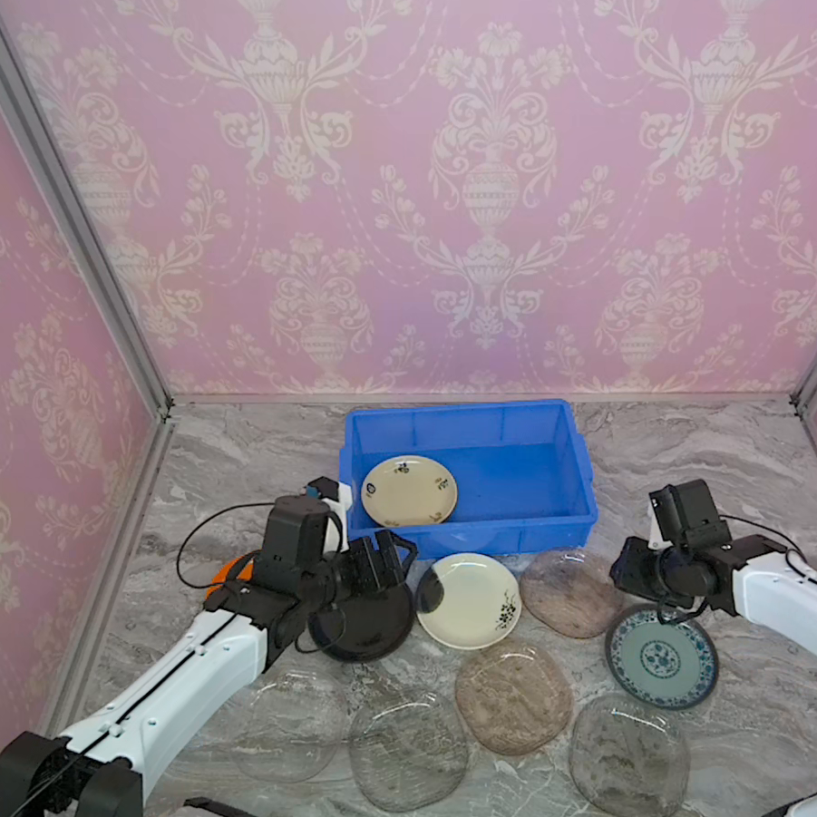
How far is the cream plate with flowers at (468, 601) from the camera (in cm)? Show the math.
Actual size: about 15.3 cm
Opposite edges: (415, 601), (521, 601)
Apparent size = 521 - 415 = 106 px
Focal length: about 670 px
Depth = focal length * actual size / apparent size = 670 * 15.3 / 106 = 96.7 cm
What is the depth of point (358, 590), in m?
0.771
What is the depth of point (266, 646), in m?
0.604
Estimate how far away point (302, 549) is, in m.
0.675
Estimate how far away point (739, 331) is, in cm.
115.8
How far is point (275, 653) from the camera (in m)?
0.631
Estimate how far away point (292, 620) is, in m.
0.637
